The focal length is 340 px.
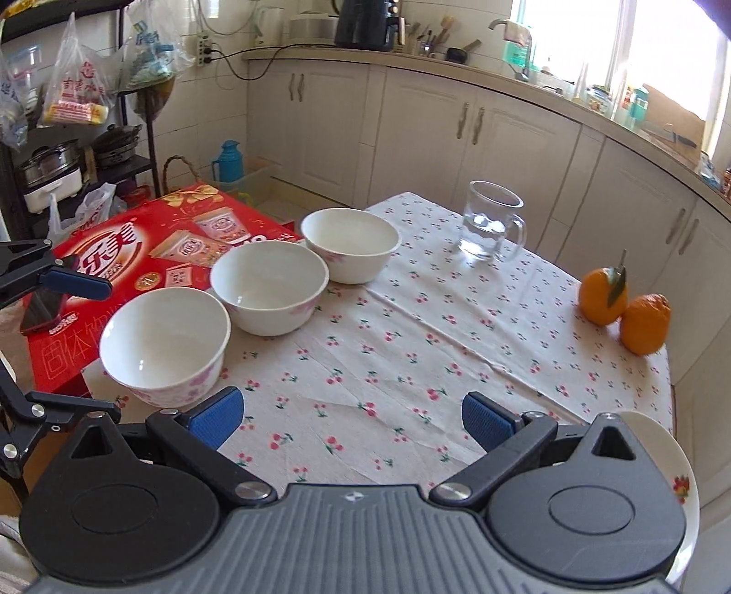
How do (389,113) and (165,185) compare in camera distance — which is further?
(165,185)

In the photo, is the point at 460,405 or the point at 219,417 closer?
the point at 219,417

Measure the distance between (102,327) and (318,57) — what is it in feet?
4.592

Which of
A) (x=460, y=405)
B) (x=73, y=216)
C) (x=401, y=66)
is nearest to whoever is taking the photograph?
(x=460, y=405)

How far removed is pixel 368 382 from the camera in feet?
0.966

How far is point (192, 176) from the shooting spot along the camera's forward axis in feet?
4.909

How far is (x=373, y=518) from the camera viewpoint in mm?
48

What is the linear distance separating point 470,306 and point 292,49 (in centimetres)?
150.1

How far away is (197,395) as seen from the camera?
23.2 cm

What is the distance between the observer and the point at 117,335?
0.234 m

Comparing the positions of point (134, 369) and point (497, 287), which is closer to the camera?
point (134, 369)

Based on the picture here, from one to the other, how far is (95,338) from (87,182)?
976 mm

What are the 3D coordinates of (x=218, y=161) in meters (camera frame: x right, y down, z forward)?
(-0.665, -0.742, 1.449)

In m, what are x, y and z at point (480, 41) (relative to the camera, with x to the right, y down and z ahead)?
(0.589, -1.268, 1.125)

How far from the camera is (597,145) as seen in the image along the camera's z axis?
0.769 m

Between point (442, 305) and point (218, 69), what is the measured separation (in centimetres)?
168.4

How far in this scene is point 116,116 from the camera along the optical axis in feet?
3.353

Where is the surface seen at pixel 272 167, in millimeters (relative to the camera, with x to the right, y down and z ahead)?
(-431, -771, 1652)

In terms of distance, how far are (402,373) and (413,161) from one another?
3.747ft

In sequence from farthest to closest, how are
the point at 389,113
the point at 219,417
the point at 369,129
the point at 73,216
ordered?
the point at 369,129, the point at 389,113, the point at 73,216, the point at 219,417

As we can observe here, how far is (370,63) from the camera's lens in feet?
3.521

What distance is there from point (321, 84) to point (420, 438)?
4.936ft

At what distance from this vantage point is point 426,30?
1186mm
